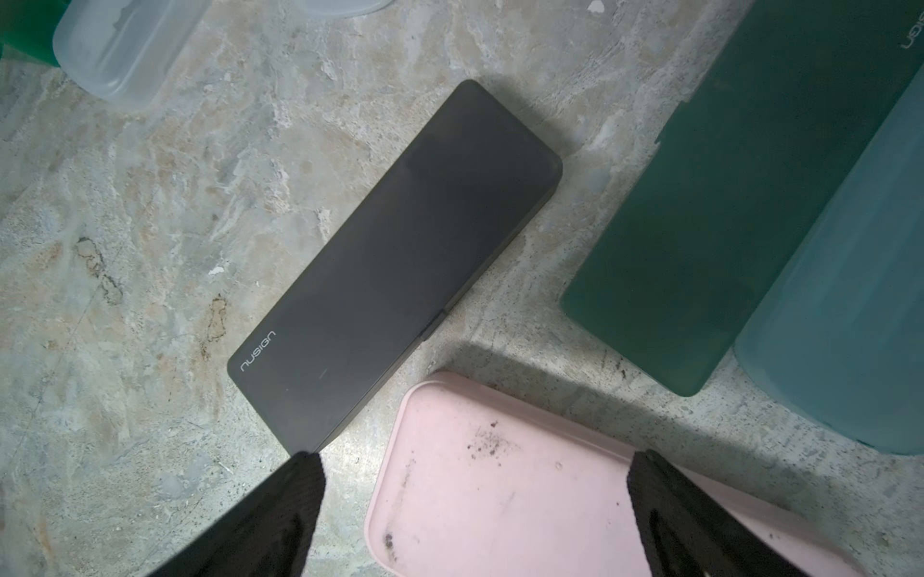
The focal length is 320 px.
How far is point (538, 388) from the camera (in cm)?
17.4
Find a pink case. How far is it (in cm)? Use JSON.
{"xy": [500, 489], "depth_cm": 14.5}
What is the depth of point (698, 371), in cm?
13.9
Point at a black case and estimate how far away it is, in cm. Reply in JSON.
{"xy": [395, 259], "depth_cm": 16.8}
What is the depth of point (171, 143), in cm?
22.0
